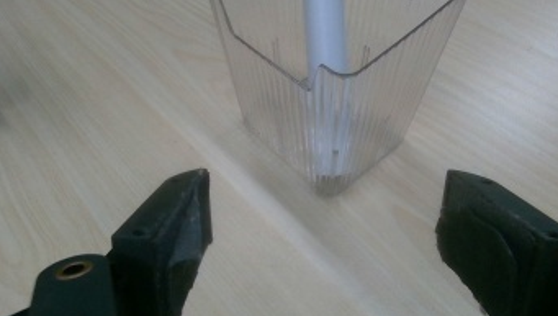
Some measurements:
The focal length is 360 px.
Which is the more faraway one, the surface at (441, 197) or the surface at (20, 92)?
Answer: the surface at (20, 92)
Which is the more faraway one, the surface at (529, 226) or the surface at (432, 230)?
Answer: the surface at (432, 230)
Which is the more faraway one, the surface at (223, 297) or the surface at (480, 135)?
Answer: the surface at (480, 135)
